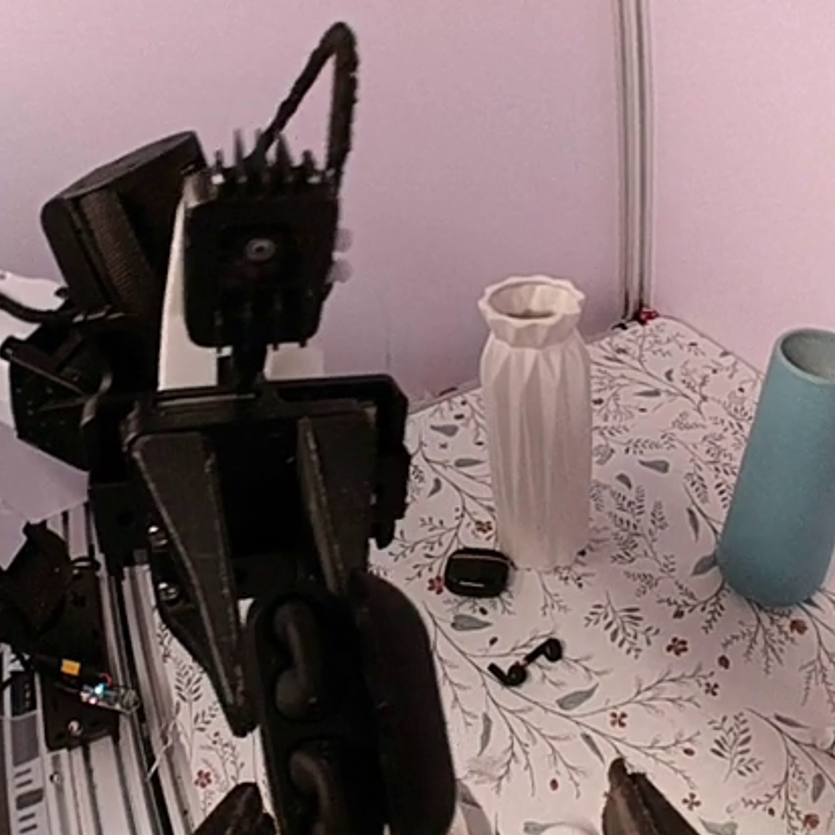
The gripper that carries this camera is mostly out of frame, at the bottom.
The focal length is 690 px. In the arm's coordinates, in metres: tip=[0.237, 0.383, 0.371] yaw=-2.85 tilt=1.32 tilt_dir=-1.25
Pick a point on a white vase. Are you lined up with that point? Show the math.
White vase: pixel (536, 352)
Spot straight below the gripper: below the image
Offset right in the image ≈ 0.051 m
Offset up in the image ≈ 0.348 m
Image right, in the arm's axes = (cos(yaw), sin(yaw)) = (cos(-2.85), sin(-2.85)) = (-0.958, -0.287)
Image up, in the arm's axes = (-sin(yaw), cos(yaw)) = (0.287, -0.958)
Move = offset right * image right + offset up * image up = 0.051 * (-0.958, -0.287) + 0.348 * (0.287, -0.958) = (0.051, -0.348) m
New position = tip + move = (0.237, 0.383) + (0.051, -0.348) = (0.288, 0.035) m
Length of the move = sqrt(0.051^2 + (-0.348)^2) = 0.352 m
Lined up (within 0.02 m)? 0.352 >= 0.02, so no
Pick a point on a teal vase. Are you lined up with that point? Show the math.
Teal vase: pixel (811, 417)
Spot straight below the gripper: below the image
Offset right in the image ≈ 0.225 m
Offset up in the image ≈ 0.282 m
Image right, in the arm's axes = (cos(yaw), sin(yaw)) = (cos(-2.85), sin(-2.85)) = (-0.958, -0.287)
Image up, in the arm's axes = (-sin(yaw), cos(yaw)) = (0.287, -0.958)
Move = offset right * image right + offset up * image up = 0.225 * (-0.958, -0.287) + 0.282 * (0.287, -0.958) = (-0.135, -0.335) m
New position = tip + move = (0.237, 0.383) + (-0.135, -0.335) = (0.102, 0.048) m
Length of the move = sqrt((-0.135)^2 + (-0.335)^2) = 0.361 m
Lined up (within 0.02 m)? 0.361 >= 0.02, so no
